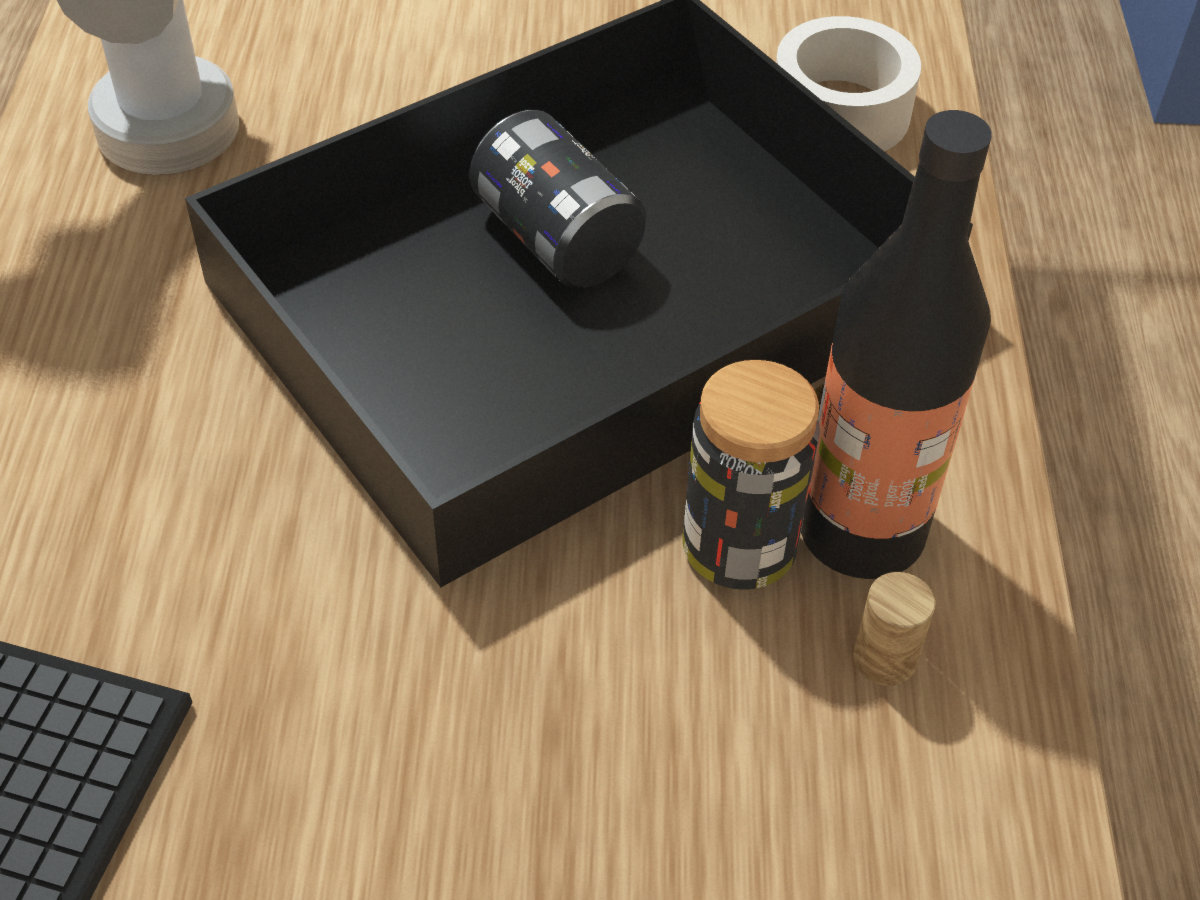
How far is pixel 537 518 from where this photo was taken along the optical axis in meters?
0.949

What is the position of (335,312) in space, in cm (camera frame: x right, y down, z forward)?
(-17.4, -9.0, 106.9)

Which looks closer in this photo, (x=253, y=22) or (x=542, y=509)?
(x=542, y=509)

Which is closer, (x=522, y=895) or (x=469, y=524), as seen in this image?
(x=522, y=895)

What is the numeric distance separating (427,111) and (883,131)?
0.328 m

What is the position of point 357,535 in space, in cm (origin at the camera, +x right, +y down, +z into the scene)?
(-14.3, 5.0, 95.9)

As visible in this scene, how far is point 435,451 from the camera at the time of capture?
996 mm

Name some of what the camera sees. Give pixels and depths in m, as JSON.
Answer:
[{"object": "bottle", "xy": [902, 367], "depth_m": 0.806}]

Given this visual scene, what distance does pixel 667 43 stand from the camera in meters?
1.199

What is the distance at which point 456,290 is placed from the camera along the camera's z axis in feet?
3.556

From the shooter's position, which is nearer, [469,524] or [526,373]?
[469,524]

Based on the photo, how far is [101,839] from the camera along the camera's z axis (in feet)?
2.687

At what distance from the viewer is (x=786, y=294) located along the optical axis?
108.7 cm

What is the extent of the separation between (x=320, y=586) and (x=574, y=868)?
0.227 meters

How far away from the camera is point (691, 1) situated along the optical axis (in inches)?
46.21

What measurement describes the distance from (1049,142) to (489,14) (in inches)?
52.25

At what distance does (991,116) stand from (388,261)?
5.057ft

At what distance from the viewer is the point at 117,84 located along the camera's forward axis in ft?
3.697
